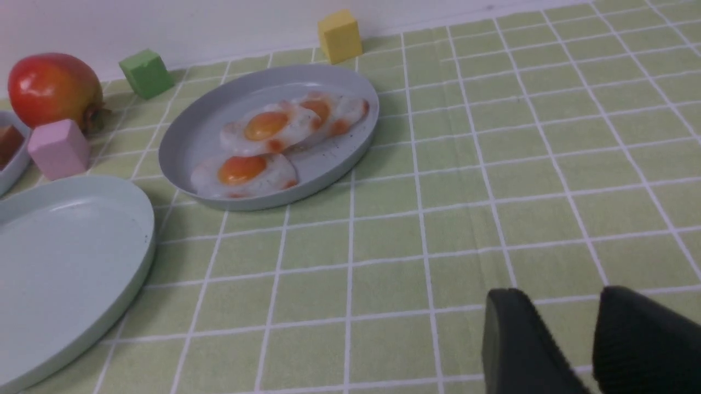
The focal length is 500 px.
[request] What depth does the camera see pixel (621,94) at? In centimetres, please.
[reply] Estimated at 38.7 cm.
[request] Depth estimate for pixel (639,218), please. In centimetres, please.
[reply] 29.8 cm or so.
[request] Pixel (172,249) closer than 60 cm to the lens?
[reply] yes
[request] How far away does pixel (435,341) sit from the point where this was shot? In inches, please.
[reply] About 10.4 in from the camera.
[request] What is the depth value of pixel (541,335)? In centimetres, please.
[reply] 8.7 cm.
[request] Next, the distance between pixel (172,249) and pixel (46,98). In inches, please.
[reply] Around 8.4 in, point to point.
